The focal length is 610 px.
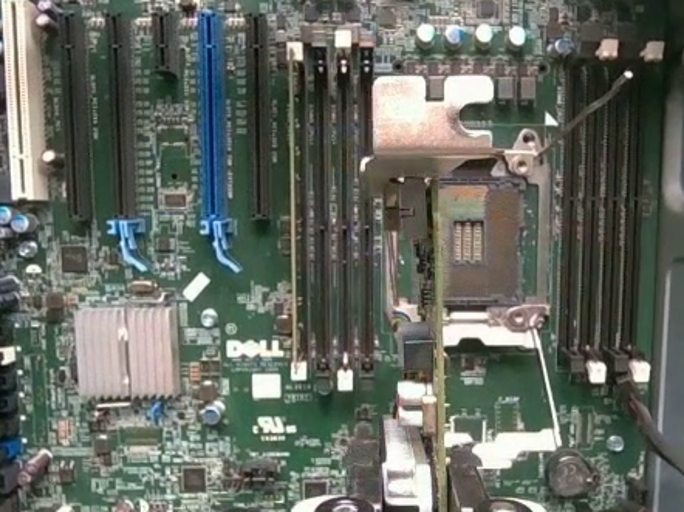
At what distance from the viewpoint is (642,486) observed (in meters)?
0.29

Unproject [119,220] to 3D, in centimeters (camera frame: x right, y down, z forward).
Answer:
(-9.7, -1.5, 27.4)

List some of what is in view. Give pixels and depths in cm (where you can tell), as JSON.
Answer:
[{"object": "gpu", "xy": [437, 364]}, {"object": "motherboard", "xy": [192, 410], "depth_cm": 29.0}, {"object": "finned bare-metal heatsink", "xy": [126, 350], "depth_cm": 28.2}]

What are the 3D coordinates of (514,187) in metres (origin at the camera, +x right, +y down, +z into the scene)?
(0.080, -0.031, 0.279)

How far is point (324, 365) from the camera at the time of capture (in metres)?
0.27

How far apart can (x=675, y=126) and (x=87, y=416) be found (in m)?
0.31

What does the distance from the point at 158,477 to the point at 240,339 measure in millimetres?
78

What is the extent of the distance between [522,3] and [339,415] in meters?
0.21

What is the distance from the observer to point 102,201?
0.28m

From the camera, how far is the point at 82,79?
11.00 inches

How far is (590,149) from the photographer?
27.6 centimetres

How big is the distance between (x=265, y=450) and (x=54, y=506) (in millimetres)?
105

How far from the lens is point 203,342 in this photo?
0.29 metres

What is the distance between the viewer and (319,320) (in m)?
0.28

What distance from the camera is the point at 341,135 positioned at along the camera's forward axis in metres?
0.28
